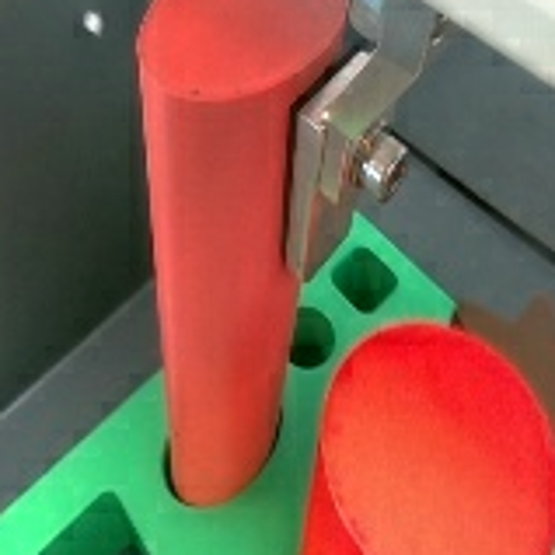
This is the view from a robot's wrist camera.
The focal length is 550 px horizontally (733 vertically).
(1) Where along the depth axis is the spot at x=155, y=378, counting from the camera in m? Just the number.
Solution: 0.237
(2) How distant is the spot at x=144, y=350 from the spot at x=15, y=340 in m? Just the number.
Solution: 0.069
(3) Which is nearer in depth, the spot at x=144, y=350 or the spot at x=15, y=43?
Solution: spot at x=15, y=43
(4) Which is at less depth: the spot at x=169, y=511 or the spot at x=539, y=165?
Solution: spot at x=169, y=511
